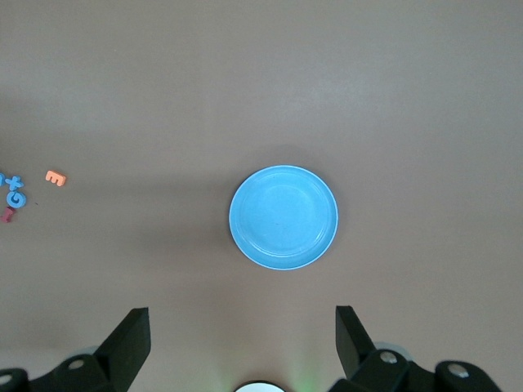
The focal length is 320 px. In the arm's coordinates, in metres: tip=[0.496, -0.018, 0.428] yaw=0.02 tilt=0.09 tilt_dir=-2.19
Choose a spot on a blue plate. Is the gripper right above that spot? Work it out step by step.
Blue plate: at (283, 217)
Spot straight below the gripper: (268, 185)
Gap right in the picture ≈ 0.029 m
Gap up in the picture ≈ -0.062 m
Picture right, in the arm's axes = (cos(yaw), sin(yaw)) = (cos(0.02), sin(0.02)) = (1.000, 0.020)
Picture up, in the arm's axes = (-sin(yaw), cos(yaw)) = (-0.020, 1.000)
Move = gap right × picture right + gap up × picture up = 0.029 × (1.000, 0.020) + (-0.062) × (-0.020, 1.000) = (0.030, -0.061) m
New position = tip + move = (0.496, -0.018) + (0.030, -0.061) = (0.526, -0.079) m
Length of the move = √(0.030² + (-0.061)²) = 0.068 m
Lined up (within 0.02 m)? 0.068 ≥ 0.02, so no
